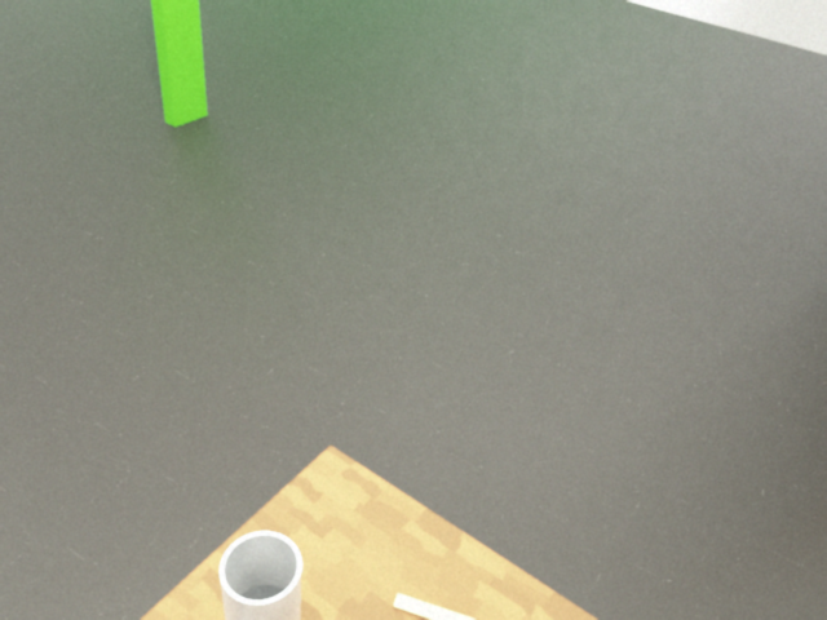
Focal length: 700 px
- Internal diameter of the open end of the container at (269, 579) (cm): 4
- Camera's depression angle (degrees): 38
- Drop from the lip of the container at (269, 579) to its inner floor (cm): 6
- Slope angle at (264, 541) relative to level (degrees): 89
